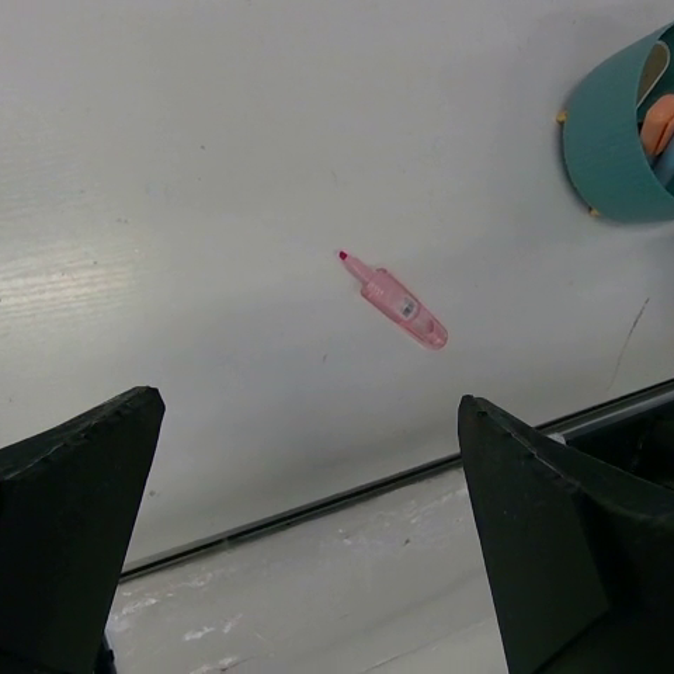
**Exercise: find the lateral displacement from the fingertips to the teal cup near <607, 164>. (Unit: centimeters)**
right by 22.2

**State whether the orange highlighter near <663, 115> appears left or right of the gripper.**
right

**how far ahead of the gripper tips is the teal cup near <607, 164> along its axis
(Unit: centimeters) Number only.**
30.0

**remaining gripper advance to the orange highlighter near <663, 115> in centimeters? Number only.**
27.8

